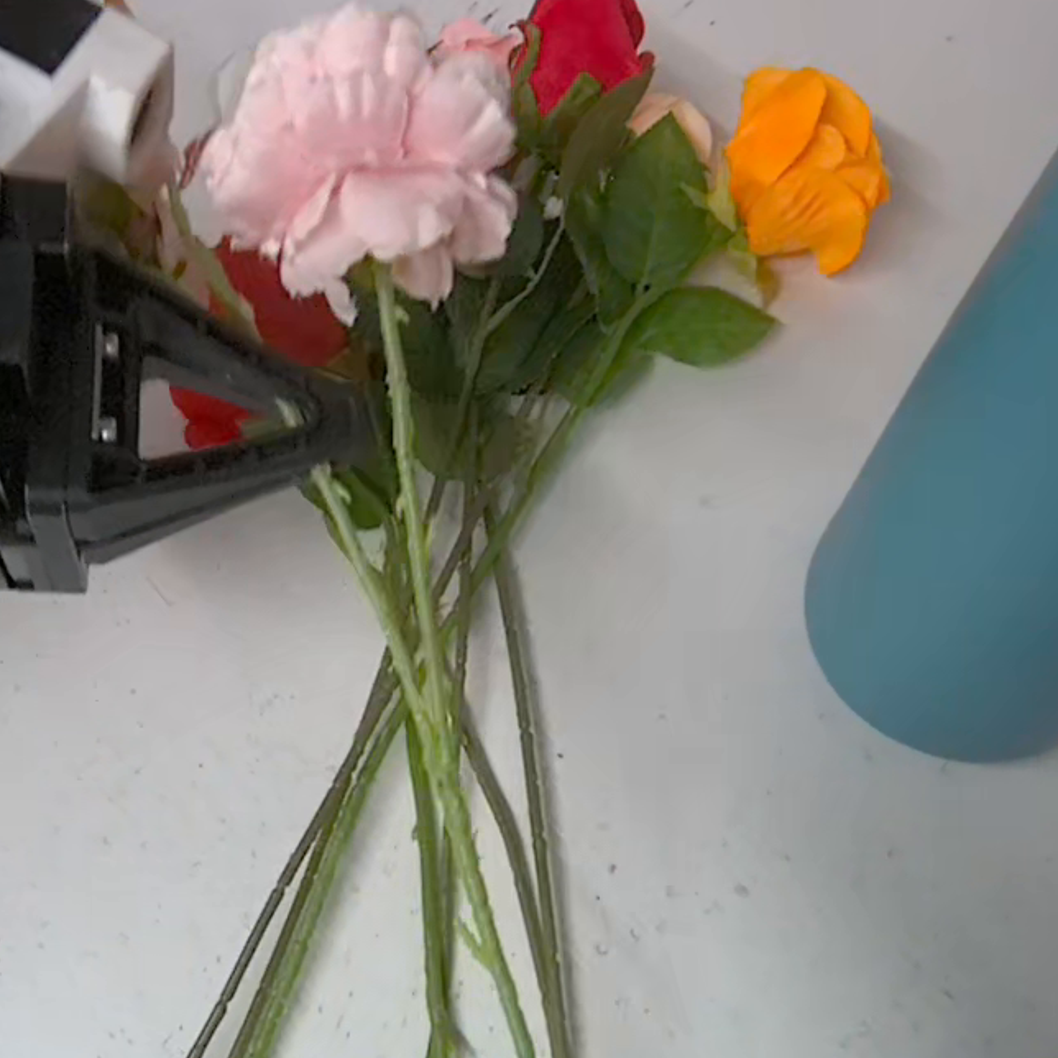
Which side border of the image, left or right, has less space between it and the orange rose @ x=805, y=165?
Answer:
right
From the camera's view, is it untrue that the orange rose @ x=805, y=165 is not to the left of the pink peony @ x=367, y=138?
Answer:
no
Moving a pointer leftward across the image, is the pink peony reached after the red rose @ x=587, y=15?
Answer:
yes
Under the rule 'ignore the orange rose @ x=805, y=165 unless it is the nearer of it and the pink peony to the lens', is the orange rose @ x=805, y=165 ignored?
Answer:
yes
